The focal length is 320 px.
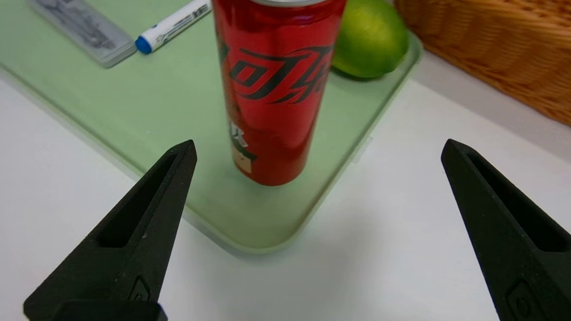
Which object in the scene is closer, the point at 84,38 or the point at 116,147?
the point at 116,147

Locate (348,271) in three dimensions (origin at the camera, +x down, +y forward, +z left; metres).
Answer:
(0.075, 0.213, -0.042)

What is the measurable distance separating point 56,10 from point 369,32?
0.926 feet

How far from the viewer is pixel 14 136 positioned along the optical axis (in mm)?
247

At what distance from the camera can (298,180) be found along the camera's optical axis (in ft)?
0.797

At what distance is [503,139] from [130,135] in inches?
12.30

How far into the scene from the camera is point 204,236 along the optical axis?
21.9cm

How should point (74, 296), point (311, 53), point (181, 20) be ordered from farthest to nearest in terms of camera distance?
point (181, 20), point (311, 53), point (74, 296)

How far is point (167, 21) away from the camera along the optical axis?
0.962 ft

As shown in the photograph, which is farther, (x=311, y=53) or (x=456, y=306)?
(x=456, y=306)

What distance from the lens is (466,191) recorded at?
100 millimetres

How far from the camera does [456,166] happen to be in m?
0.107

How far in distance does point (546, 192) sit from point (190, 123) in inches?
11.51

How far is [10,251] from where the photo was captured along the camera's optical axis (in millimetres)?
207

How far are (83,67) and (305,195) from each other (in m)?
0.224

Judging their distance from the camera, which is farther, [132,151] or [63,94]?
[63,94]

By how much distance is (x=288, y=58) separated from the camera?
127 mm

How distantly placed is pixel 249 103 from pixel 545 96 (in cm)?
27.8

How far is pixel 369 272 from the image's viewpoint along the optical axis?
21.3 cm

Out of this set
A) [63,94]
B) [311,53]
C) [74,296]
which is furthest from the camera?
[63,94]

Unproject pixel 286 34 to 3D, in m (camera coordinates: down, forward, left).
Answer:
(-0.046, 0.117, 0.000)

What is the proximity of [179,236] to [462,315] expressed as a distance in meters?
0.193

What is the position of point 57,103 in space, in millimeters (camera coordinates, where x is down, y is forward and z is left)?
(-46, 262, 186)
